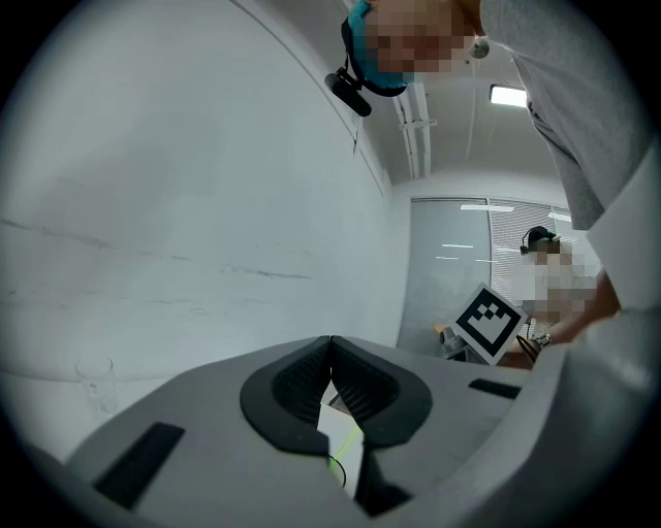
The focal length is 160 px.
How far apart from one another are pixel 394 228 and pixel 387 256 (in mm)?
387

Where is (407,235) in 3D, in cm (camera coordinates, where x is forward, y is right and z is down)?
(186.1, 98.3, -34.1)

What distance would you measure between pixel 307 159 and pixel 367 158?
0.876m

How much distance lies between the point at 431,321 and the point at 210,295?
6.817 ft

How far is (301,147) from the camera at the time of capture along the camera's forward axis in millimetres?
569

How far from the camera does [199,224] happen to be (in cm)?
31.3

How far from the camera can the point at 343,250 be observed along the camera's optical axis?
951 mm

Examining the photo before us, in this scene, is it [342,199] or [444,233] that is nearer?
[342,199]

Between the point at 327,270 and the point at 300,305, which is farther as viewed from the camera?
the point at 327,270

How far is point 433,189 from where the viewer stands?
176.8 centimetres

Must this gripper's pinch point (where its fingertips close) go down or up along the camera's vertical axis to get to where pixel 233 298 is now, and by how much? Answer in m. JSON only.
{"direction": "down", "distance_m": 0.053}

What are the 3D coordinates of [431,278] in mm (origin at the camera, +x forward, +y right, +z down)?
(1685, 1212, 202)

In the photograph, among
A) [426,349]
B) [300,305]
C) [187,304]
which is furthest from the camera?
[426,349]

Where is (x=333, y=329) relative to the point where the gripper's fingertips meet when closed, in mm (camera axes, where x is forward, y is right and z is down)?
(810, 8, 364)

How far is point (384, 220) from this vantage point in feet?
5.789

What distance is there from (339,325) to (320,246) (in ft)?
1.802

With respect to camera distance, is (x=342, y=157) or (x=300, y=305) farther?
(x=342, y=157)

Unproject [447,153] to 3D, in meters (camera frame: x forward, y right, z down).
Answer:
(1.689, 1.722, -1.610)

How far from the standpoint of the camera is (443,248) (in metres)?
1.659

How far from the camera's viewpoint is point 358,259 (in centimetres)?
116.9

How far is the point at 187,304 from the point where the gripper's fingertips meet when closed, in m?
0.409

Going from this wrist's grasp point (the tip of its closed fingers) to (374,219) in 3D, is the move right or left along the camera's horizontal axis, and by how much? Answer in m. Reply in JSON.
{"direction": "right", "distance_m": 0.410}

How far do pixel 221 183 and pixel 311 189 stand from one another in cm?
39.4

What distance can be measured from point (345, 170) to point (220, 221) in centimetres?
81.8

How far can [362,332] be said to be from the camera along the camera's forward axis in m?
1.388

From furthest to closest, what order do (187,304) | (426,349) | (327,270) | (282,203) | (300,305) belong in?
(426,349) → (327,270) → (300,305) → (282,203) → (187,304)

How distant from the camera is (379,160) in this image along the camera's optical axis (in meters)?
1.616
